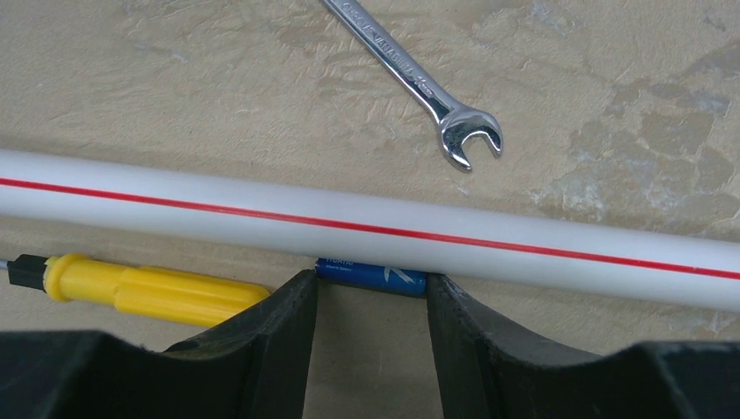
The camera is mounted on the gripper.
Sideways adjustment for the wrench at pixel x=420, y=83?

right: 2.0cm

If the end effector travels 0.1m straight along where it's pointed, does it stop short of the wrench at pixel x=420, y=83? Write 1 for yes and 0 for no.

0

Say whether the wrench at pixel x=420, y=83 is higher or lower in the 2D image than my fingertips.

higher

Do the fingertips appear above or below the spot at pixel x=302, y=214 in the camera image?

below

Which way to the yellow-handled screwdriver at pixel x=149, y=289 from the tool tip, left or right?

left

